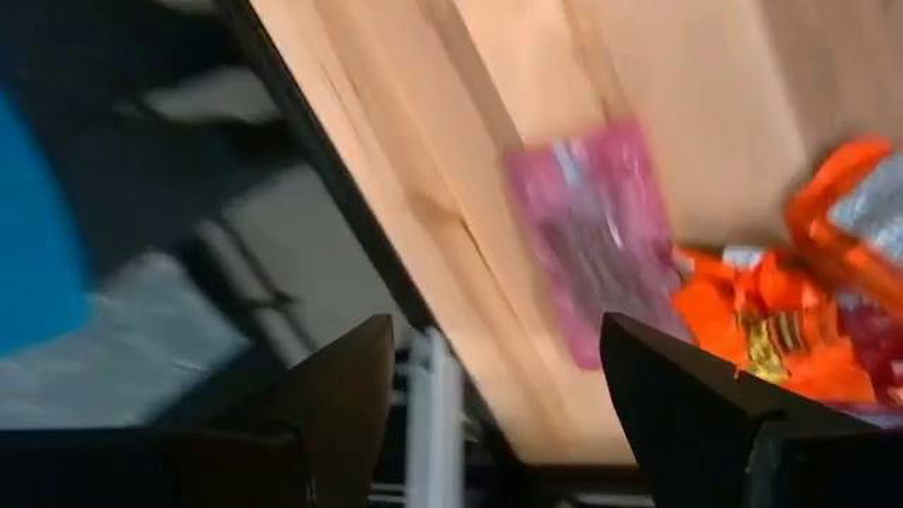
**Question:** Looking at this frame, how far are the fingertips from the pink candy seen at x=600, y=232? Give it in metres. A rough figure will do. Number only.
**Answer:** 0.10

